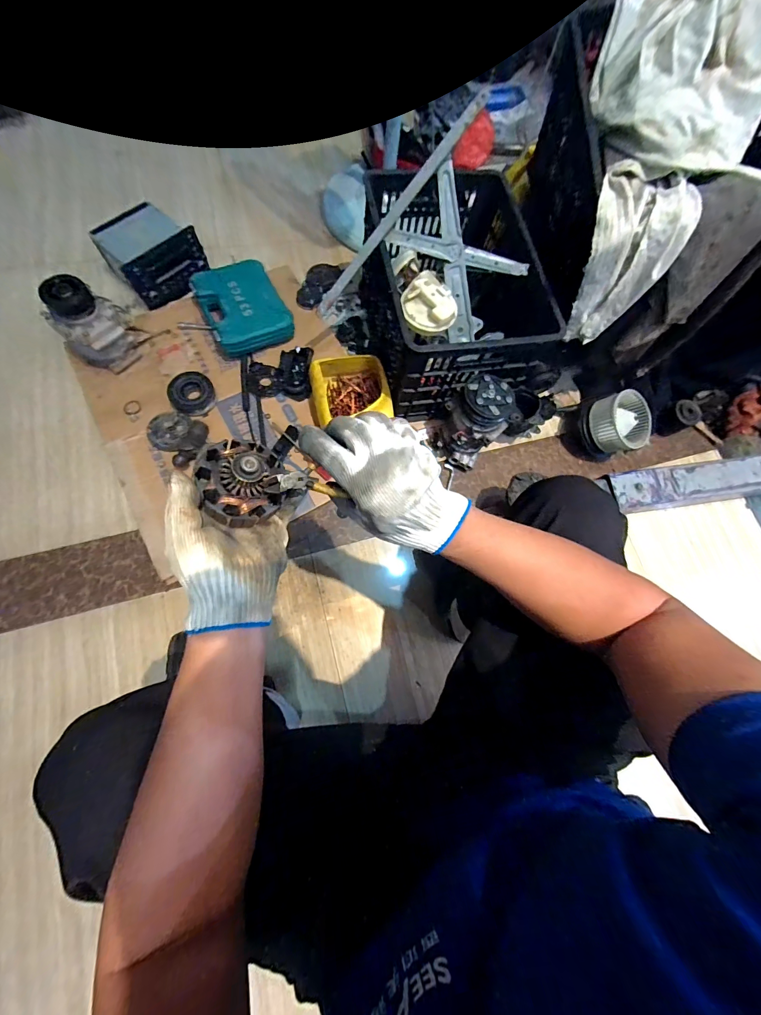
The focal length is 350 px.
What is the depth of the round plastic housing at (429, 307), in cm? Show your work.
Endpoints: (427, 270), (427, 336)
True size ≈ 13.8 cm
Apparent size = 336 - 270 = 66 px
Distance = focal length * true size / apparent size = 350 * 13.8 / 66 = 73.2 cm
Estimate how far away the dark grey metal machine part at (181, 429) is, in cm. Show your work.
Endpoints: (146, 431), (209, 431)
True size ≈ 15.0 cm
Apparent size = 209 - 146 = 63 px
Distance = focal length * true size / apparent size = 350 * 15.0 / 63 = 83.3 cm
